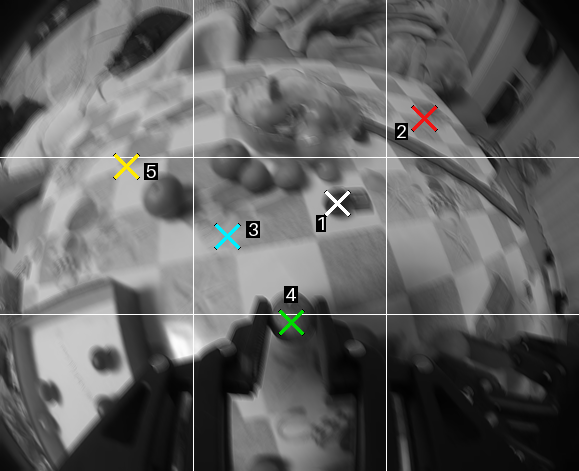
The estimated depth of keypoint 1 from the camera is 7.0 inches.
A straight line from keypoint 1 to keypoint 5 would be 9.4 inches long.
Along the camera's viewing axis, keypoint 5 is 7.7 inches out.
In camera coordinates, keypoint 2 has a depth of 11.4 inches.
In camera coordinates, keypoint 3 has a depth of 6.9 inches.
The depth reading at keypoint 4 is 4.1 inches.
